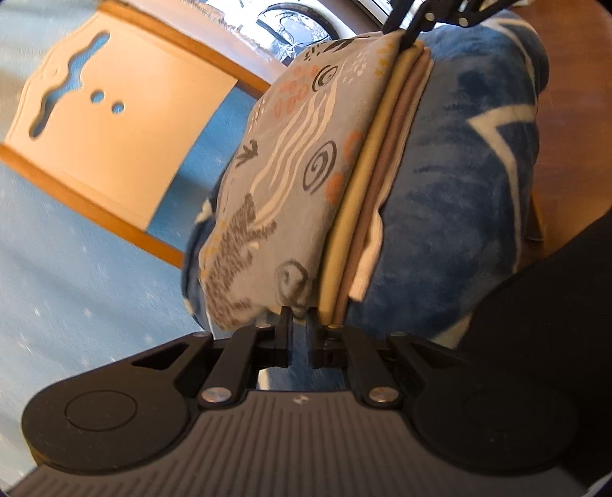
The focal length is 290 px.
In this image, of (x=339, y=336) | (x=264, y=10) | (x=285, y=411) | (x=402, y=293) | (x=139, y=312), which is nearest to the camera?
(x=285, y=411)

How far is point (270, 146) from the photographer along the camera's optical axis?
0.215 m

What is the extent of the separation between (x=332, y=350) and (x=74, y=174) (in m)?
0.403

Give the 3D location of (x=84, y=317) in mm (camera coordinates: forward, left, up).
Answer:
(357, 356, -120)

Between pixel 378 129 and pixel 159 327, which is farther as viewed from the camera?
pixel 159 327

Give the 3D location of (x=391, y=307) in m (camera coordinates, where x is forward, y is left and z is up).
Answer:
(0.130, -0.043, -0.030)

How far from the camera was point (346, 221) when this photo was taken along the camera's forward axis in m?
0.147

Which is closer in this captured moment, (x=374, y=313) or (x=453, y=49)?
(x=374, y=313)

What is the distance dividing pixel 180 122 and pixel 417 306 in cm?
38.2

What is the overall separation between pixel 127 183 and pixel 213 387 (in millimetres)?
377

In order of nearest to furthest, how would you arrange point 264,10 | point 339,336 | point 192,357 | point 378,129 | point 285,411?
point 285,411
point 192,357
point 339,336
point 378,129
point 264,10

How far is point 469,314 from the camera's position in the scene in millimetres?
116

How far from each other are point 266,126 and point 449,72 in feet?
0.527

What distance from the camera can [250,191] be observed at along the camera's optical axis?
0.213m

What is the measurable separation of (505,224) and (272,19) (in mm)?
1252

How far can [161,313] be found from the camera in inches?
18.39

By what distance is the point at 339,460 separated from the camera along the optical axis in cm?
4.0

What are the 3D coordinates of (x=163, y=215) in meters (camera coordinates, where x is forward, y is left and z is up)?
(0.403, 0.213, 0.045)

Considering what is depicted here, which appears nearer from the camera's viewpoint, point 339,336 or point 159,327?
point 339,336

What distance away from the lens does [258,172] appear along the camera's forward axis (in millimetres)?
214

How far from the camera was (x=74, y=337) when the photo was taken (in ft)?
1.073

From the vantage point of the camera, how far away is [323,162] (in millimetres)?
156

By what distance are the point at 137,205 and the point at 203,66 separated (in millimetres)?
228
